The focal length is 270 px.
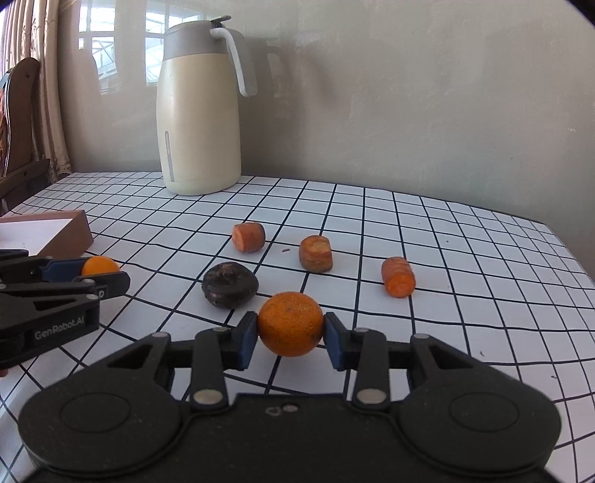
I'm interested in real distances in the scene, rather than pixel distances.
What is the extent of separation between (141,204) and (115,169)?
0.333m

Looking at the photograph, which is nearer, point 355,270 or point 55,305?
point 55,305

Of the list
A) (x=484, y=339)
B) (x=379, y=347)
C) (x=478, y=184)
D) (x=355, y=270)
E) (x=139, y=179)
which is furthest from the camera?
(x=139, y=179)

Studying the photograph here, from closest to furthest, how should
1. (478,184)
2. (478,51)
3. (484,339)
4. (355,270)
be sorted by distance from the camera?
(484,339)
(355,270)
(478,51)
(478,184)

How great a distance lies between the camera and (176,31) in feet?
0.893

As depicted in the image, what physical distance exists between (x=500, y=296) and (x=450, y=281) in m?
0.060

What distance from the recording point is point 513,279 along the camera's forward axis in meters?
0.241

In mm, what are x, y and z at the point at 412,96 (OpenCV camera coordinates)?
(196, -252, 365)

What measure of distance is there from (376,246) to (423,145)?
0.240 metres

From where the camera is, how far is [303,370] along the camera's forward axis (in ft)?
0.557

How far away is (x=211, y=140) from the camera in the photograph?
365mm

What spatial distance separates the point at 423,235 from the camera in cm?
31.7

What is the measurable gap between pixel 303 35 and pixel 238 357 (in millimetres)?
475

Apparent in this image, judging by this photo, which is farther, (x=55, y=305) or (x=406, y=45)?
(x=406, y=45)

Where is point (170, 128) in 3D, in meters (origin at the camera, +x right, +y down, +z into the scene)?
(-0.174, -0.180, 0.346)

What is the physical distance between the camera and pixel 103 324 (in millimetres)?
188

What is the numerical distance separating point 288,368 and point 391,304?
0.103 meters

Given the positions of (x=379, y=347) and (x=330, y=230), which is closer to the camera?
(x=379, y=347)

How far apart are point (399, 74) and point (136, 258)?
45.5 cm

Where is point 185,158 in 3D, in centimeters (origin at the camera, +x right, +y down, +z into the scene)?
(-15.2, -13.7, 36.5)

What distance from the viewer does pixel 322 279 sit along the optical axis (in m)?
0.247

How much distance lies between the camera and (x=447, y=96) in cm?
34.5

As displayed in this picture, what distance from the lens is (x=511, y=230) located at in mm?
339
